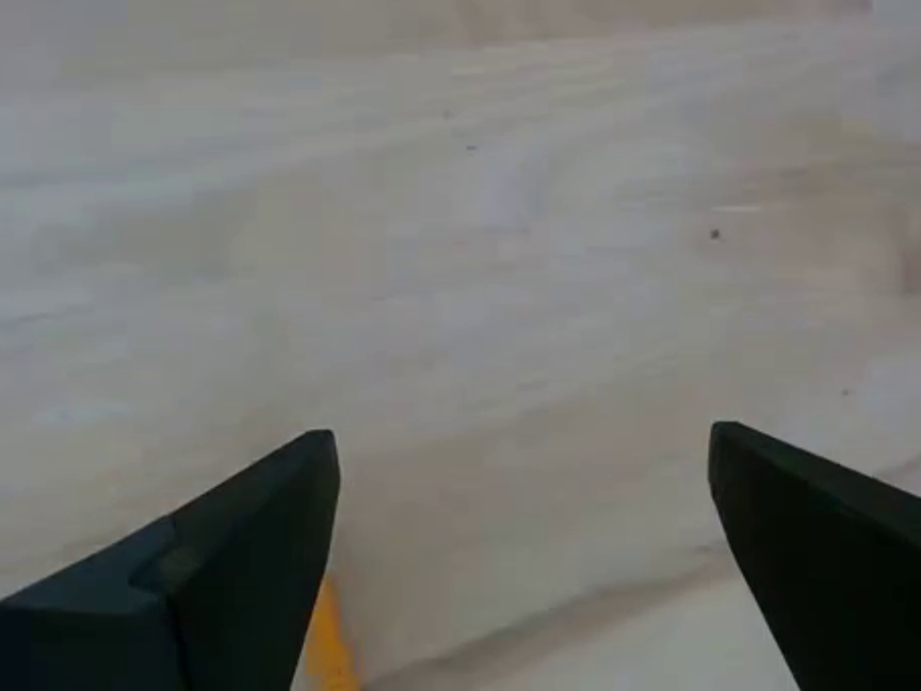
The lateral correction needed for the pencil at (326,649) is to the left.
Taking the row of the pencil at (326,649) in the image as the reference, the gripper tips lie above it.
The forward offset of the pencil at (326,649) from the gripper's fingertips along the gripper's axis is 1.2 cm.
